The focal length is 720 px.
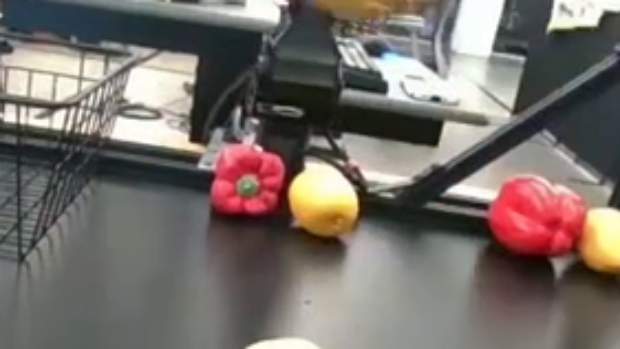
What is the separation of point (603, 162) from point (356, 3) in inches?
24.39

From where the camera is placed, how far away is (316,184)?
2.140ft

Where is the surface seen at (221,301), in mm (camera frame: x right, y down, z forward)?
(-63, 90, 497)

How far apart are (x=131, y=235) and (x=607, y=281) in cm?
43.4

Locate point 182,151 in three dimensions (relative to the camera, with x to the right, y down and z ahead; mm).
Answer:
(-145, -25, 799)

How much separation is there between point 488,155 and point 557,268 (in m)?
0.14

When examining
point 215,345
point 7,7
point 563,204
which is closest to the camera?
point 215,345

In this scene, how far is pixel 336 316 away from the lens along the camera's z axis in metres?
0.51

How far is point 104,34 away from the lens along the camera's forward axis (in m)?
1.09

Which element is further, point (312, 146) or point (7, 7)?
point (7, 7)

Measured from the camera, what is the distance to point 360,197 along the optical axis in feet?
2.51

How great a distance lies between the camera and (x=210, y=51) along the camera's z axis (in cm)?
108.7

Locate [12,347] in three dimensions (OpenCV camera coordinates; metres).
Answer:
(-0.173, 0.100, 0.389)

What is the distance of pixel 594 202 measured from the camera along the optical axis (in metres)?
0.85

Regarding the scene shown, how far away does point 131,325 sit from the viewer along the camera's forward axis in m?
0.44

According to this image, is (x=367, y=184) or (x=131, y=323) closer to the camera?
(x=131, y=323)

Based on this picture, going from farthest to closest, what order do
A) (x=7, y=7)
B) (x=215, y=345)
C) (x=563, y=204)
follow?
(x=7, y=7)
(x=563, y=204)
(x=215, y=345)

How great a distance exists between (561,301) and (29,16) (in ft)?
2.85

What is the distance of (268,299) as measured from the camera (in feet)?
1.69

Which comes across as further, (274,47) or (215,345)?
(274,47)

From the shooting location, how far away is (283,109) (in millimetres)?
745

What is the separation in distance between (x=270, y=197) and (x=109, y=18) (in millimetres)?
550

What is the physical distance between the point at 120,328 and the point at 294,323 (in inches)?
4.78
